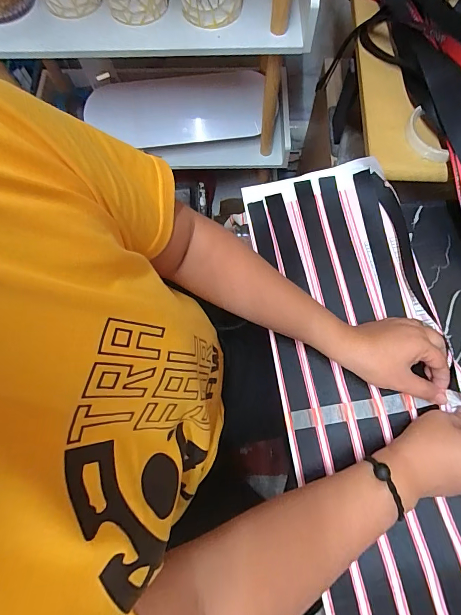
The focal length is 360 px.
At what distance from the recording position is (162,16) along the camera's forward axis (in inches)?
20.81

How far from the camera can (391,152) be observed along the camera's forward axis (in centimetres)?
45.4

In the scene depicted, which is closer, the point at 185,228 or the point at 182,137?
the point at 185,228

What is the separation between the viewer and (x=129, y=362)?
0.240m

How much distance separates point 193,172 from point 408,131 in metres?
0.597

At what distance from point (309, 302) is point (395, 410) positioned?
0.502 feet

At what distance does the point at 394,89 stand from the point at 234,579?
594 millimetres

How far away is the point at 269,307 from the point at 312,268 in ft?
0.369

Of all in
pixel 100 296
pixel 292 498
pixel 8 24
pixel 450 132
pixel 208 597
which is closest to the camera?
pixel 100 296

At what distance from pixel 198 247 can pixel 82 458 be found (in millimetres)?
210

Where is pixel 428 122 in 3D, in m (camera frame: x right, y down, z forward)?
(0.290, -0.271, 0.473)

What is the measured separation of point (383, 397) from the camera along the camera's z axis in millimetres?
411

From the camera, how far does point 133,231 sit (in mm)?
274

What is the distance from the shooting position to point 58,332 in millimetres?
202

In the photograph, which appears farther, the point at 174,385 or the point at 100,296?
the point at 174,385

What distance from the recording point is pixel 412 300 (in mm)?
443

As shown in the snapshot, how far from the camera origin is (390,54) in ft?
1.534

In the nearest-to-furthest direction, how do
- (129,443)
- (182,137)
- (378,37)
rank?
(129,443)
(378,37)
(182,137)

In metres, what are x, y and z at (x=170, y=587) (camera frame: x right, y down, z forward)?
(-0.044, 0.206, 0.305)

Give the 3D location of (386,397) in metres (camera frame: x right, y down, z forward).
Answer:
(0.175, 0.096, 0.410)

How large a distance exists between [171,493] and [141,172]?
0.248 m

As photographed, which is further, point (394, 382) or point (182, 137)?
point (182, 137)

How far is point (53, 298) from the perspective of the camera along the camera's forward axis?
19.4cm
